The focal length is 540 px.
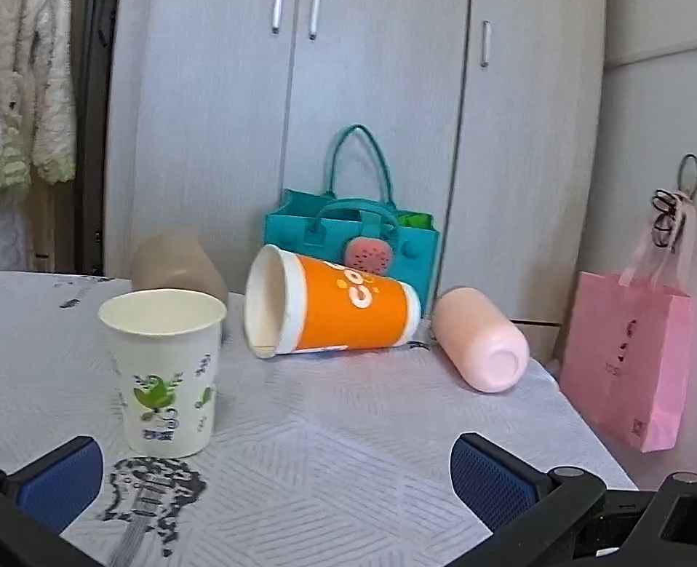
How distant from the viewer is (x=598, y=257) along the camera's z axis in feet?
3.838

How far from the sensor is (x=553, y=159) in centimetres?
116.0

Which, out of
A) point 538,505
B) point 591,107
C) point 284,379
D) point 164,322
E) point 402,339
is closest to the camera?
point 538,505

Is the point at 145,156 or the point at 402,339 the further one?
the point at 145,156

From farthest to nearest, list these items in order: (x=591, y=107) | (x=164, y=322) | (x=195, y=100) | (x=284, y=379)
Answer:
1. (x=591, y=107)
2. (x=195, y=100)
3. (x=284, y=379)
4. (x=164, y=322)

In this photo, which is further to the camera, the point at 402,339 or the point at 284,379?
the point at 402,339

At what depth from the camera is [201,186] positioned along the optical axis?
1.043 m

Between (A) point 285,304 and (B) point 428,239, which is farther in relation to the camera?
(B) point 428,239

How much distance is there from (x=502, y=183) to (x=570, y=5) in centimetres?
47.0

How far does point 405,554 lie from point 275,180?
2.988 feet

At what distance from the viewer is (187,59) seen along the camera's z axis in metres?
0.969

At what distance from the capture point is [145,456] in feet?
0.904

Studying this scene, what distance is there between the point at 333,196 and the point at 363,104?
0.201 metres

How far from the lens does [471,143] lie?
1114 millimetres

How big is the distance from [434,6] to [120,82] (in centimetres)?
65.9

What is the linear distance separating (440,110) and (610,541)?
108.9cm

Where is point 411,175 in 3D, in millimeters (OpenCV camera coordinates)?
(134, -225, 1111)

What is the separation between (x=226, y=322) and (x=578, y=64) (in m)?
1.054

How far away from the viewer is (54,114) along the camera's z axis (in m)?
0.892

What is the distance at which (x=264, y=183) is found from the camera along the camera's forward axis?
3.489 ft

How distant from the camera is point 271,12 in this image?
38.25 inches

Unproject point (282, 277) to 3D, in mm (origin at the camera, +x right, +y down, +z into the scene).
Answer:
(-52, -5, 432)

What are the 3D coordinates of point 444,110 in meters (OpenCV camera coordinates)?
(0.206, -0.360, 1.084)
